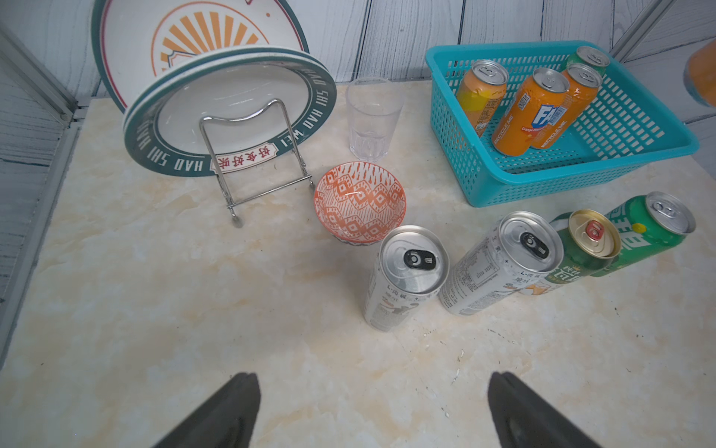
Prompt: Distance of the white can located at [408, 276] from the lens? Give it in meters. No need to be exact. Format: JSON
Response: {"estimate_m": 0.18}

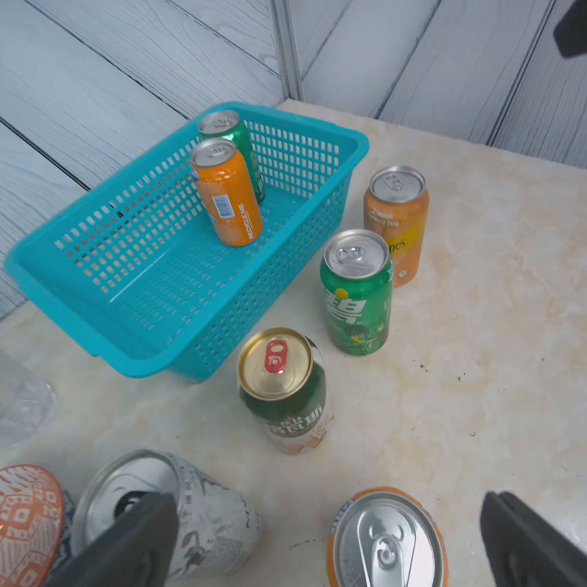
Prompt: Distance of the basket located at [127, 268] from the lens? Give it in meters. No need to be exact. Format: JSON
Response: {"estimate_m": 0.43}

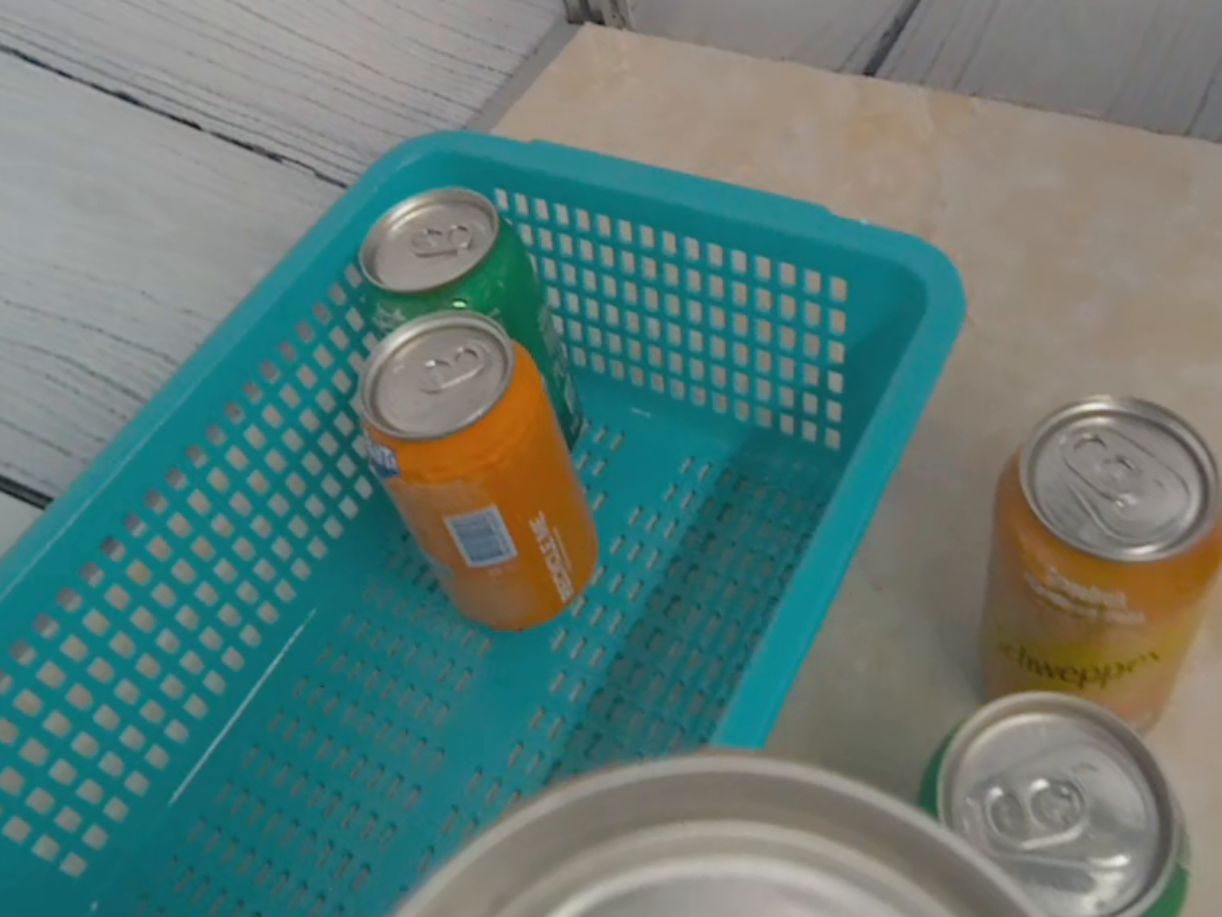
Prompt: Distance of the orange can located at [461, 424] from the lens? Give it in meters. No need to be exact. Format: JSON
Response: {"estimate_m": 0.34}

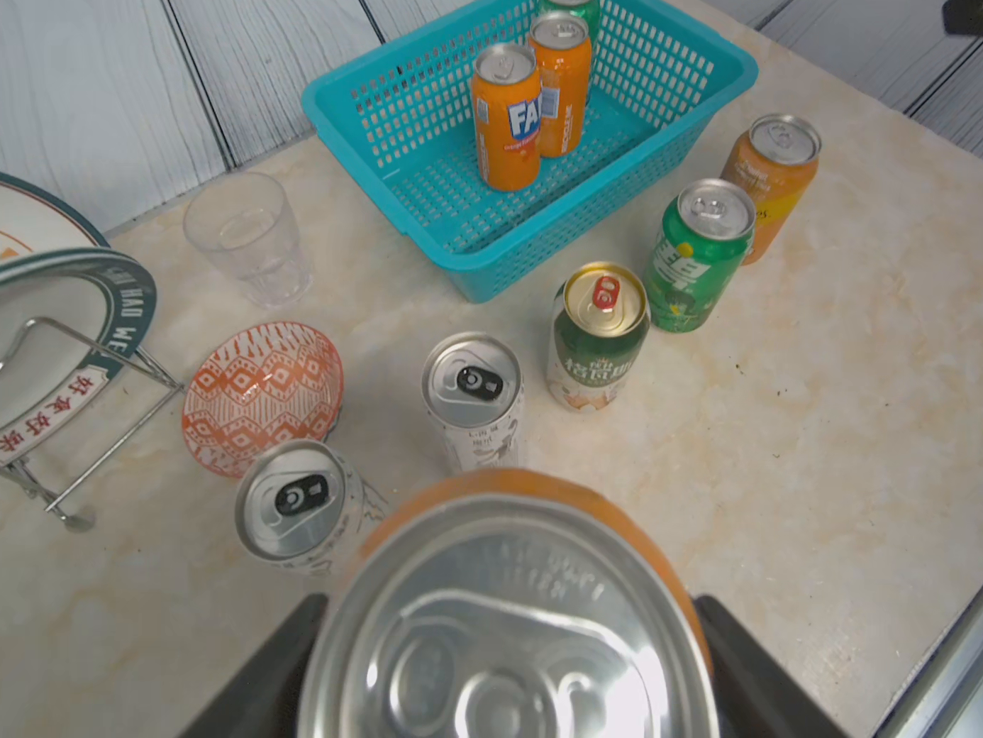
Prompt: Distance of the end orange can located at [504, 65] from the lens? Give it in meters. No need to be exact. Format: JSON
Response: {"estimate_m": 0.41}

